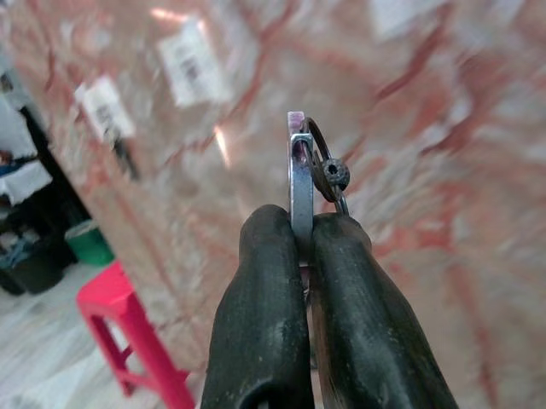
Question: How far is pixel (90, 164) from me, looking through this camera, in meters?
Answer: 0.704 meters or so.

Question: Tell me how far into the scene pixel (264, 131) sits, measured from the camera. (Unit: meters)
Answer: Estimated at 0.472 meters.

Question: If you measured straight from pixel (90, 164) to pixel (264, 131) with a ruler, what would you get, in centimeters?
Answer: Around 43.4 centimeters, point to point.

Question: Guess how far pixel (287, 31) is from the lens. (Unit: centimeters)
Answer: About 40.0 centimeters.

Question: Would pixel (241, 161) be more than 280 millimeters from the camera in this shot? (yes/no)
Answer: Yes

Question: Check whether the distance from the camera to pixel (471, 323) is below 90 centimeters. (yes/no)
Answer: Yes

